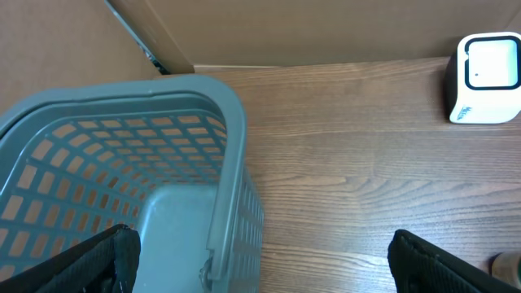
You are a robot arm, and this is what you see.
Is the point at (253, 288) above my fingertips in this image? no
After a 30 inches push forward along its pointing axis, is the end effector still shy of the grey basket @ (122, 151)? no
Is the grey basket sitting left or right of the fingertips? left
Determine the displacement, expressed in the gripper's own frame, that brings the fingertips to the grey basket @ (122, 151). left: 7.9 inches, down: 4.0 inches, forward: 10.5 inches
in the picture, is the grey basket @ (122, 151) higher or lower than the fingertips higher
